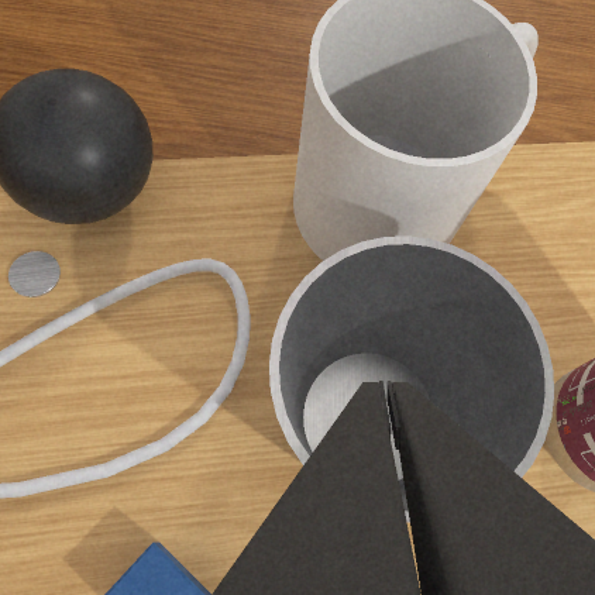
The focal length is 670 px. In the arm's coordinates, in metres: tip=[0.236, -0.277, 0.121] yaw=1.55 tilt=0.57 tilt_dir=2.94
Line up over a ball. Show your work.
Ball: pixel (69, 145)
Going straight down, the gripper lands at: (325, 459)
Error right in the picture ≈ -0.108 m
Error up in the picture ≈ 0.110 m
Picture right, in the arm's axes = (cos(yaw), sin(yaw)) = (cos(1.55), sin(1.55)) = (0.021, 1.000)
Picture up, in the arm's axes = (-sin(yaw), cos(yaw)) = (-1.000, 0.021)
Move = error right × picture right + error up × picture up = -0.108 × (0.021, 1.000) + 0.110 × (-1.000, 0.021) = (-0.112, -0.106) m
New position = tip + move = (0.236, -0.277) + (-0.112, -0.106) = (0.124, -0.383) m
Distance to move = √((-0.112)² + (-0.106)²) = 0.154 m
Lined up to begin with (within 0.02 m)? 0.154 ≥ 0.02, so no
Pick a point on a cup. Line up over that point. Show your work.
Cup: pixel (416, 339)
Going straight down, the gripper lands at: (325, 459)
Error right in the picture ≈ 0.035 m
Error up in the picture ≈ 0.047 m
Picture right, in the arm's axes = (cos(yaw), sin(yaw)) = (cos(1.55), sin(1.55)) = (0.021, 1.000)
Picture up, in the arm's axes = (-sin(yaw), cos(yaw)) = (-1.000, 0.021)
Move = error right × picture right + error up × picture up = 0.035 × (0.021, 1.000) + 0.047 × (-1.000, 0.021) = (-0.046, 0.036) m
New position = tip + move = (0.236, -0.277) + (-0.046, 0.036) = (0.190, -0.241) m
Distance to move = √((-0.046)² + 0.036²) = 0.058 m
Lined up to begin with (within 0.02 m)? 0.058 ≥ 0.02, so no
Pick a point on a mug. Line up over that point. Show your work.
Mug: pixel (409, 100)
Going straight down, the gripper lands at: (325, 459)
Error right in the picture ≈ 0.034 m
Error up in the picture ≈ 0.163 m
Picture right, in the arm's axes = (cos(yaw), sin(yaw)) = (cos(1.55), sin(1.55)) = (0.021, 1.000)
Picture up, in the arm's axes = (-sin(yaw), cos(yaw)) = (-1.000, 0.021)
Move = error right × picture right + error up × picture up = 0.034 × (0.021, 1.000) + 0.163 × (-1.000, 0.021) = (-0.162, 0.037) m
New position = tip + move = (0.236, -0.277) + (-0.162, 0.037) = (0.074, -0.240) m
Distance to move = √((-0.162)² + 0.037²) = 0.166 m
Lined up to begin with (within 0.02 m)? 0.166 ≥ 0.02, so no
